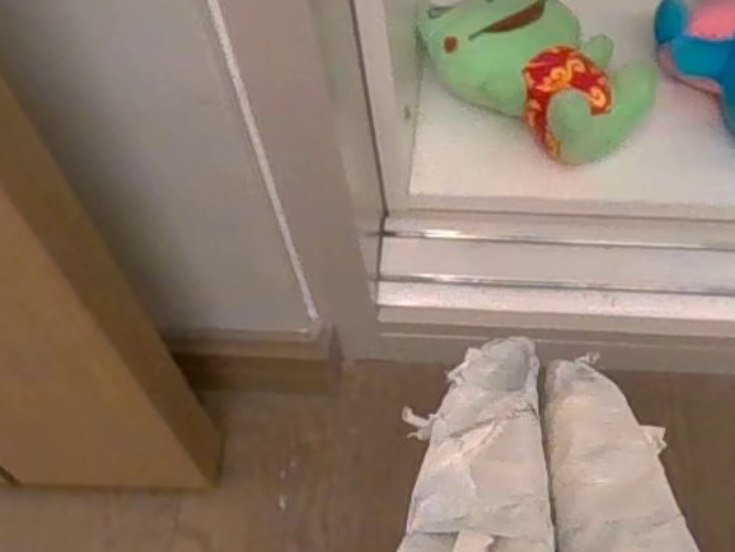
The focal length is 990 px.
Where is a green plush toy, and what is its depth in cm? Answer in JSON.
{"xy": [519, 64], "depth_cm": 75.4}
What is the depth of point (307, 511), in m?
0.766
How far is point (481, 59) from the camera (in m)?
0.756
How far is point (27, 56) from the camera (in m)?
0.509
